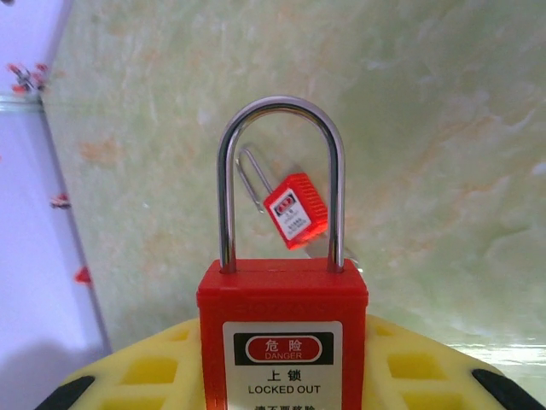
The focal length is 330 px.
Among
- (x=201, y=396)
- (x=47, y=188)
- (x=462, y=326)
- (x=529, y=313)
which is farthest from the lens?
(x=47, y=188)

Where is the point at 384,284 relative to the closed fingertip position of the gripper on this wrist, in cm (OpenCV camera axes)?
(7.3, 1.8, 13.5)

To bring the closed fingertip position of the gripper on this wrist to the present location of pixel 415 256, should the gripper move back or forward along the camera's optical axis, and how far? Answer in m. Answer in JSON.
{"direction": "forward", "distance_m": 0.117}

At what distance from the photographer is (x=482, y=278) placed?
0.610 ft

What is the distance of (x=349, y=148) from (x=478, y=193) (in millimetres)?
84

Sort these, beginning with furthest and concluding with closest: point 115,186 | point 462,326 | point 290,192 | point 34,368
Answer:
point 34,368 > point 115,186 > point 290,192 > point 462,326

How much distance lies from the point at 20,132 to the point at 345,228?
0.804 m

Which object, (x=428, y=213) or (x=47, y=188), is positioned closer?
(x=428, y=213)

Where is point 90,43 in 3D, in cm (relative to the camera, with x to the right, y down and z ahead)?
(-27.4, -24.0, 48.6)

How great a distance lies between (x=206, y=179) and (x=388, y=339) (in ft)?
0.967

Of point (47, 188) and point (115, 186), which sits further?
point (47, 188)

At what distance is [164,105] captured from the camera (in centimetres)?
37.7

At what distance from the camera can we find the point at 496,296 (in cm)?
18.2

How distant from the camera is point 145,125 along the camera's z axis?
41.3cm

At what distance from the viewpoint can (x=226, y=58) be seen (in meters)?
0.297

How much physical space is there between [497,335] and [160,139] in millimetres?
367

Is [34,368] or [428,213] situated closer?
[428,213]

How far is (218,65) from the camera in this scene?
0.306 metres

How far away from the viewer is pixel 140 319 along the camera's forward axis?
517mm

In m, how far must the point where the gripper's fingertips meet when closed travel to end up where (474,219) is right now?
0.145

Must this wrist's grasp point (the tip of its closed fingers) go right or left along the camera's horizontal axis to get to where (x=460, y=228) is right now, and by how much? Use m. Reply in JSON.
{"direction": "right", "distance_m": 0.105}

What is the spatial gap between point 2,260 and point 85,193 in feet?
0.774

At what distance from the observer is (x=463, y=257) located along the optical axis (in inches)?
7.52

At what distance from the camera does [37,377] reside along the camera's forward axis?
0.625m

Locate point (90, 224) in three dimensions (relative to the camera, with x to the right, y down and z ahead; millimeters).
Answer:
(-339, 34, 604)

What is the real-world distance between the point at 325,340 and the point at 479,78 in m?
0.168

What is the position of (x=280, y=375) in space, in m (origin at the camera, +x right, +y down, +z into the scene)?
(0.001, 0.038, 0.074)
